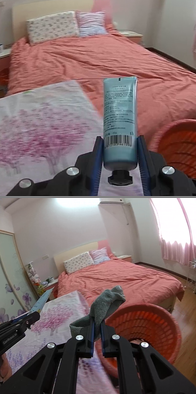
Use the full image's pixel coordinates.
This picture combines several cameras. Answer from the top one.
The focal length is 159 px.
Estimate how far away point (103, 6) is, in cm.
210.6
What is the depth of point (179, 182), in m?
0.07
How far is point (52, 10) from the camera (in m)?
1.72
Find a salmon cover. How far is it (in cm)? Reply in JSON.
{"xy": [122, 64], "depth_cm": 131.9}
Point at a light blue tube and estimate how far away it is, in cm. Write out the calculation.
Pixel: (120, 115)
Edges: (103, 123), (136, 123)
Size in pixels = 136 − 103 = 33 px
Real size ≈ 2.7 cm
Depth = focal length × real size / size in pixels = 159 × 2.7 / 33 = 13.0 cm
